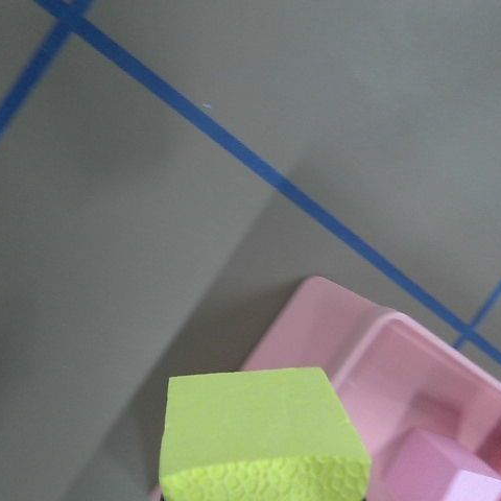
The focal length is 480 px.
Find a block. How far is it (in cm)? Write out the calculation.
Location: (259, 435)
Endpoints: (164, 434), (357, 434)
Size in pixels = 357 - 164 = 193 px
Physical size: about 5.4 cm
Depth = focal length * physical size / size in pixels = 480 * 5.4 / 193 = 13.4 cm
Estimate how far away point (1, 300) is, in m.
0.307
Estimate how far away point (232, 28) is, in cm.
30.1
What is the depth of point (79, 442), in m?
0.350
